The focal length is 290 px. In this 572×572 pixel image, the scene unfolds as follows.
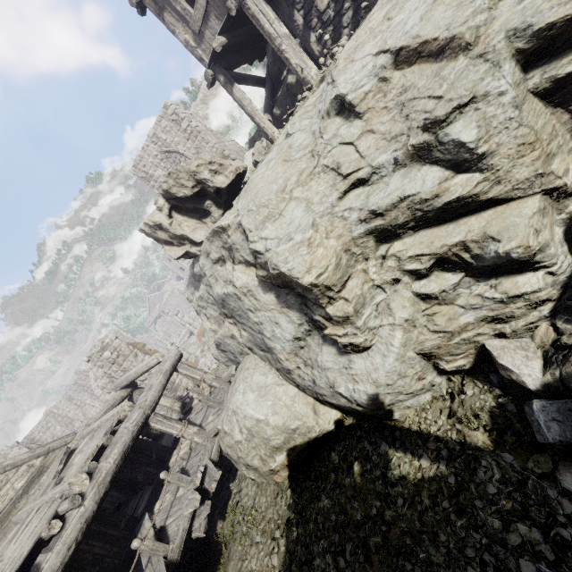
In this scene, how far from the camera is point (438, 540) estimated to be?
4.31 meters

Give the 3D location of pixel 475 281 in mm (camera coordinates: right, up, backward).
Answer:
(3067, 65, -4641)

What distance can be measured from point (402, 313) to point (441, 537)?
3386 mm

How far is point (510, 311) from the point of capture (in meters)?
4.43

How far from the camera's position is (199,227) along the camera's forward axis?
28.9 feet

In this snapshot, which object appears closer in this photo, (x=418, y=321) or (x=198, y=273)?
(x=418, y=321)

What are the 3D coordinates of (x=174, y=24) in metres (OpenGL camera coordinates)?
(-3.49, 8.21, -8.98)

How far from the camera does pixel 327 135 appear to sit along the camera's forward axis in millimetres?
5496

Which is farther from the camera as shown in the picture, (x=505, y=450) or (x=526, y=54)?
(x=505, y=450)

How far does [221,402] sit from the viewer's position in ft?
33.5

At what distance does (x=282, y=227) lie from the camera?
557 cm

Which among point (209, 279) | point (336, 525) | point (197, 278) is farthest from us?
point (197, 278)

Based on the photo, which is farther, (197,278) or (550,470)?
(197,278)

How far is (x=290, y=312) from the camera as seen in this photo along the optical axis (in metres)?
6.61

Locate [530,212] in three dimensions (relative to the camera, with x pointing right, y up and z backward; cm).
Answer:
(341, 103, -399)

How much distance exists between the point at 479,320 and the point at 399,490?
3376mm

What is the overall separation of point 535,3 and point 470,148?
172 cm

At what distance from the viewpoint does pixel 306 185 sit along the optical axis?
18.7ft

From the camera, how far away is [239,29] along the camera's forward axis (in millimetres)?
9398

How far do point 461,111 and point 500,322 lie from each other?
322cm

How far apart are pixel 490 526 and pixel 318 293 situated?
4.06m

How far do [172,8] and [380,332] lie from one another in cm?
1125

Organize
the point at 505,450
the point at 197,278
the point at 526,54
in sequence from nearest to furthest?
1. the point at 526,54
2. the point at 505,450
3. the point at 197,278
